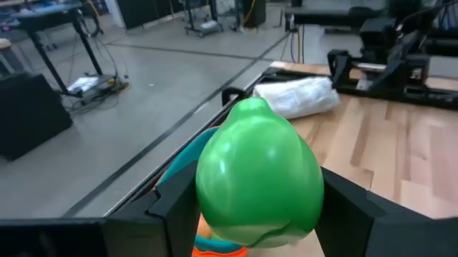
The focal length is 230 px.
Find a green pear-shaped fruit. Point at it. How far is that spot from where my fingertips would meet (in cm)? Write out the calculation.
Where the fingertips would meet: at (252, 171), depth ≈ 11.0 cm
Green pear-shaped fruit: at (260, 185), depth ≈ 7.2 cm
Ahead = object depth - fingertip depth = 7.2 - 11.0 = -3.8 cm
Right of the fingertips ≈ -0.1 cm
Down from the fingertips ≈ -0.2 cm
Distance = √(ahead² + right² + down²) = √((-3.8)² + (-0.1)² + (-0.2)²) = 3.8 cm
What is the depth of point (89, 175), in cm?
179.1
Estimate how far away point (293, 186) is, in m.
0.073
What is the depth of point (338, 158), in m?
0.477
